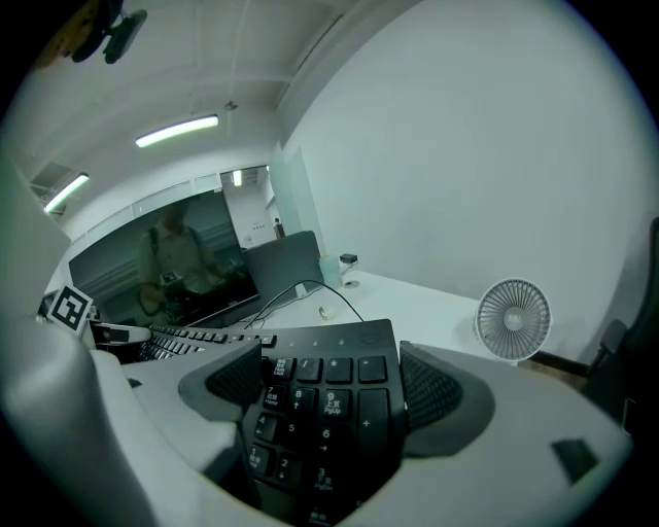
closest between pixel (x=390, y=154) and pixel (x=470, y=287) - pixel (x=470, y=287)
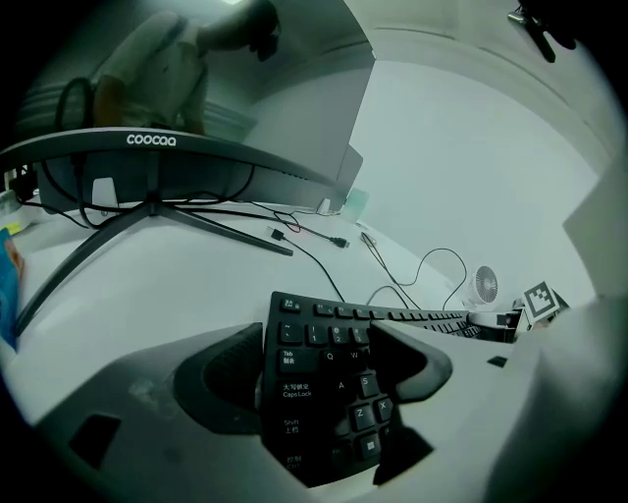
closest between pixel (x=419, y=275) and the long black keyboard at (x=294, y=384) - the long black keyboard at (x=294, y=384)
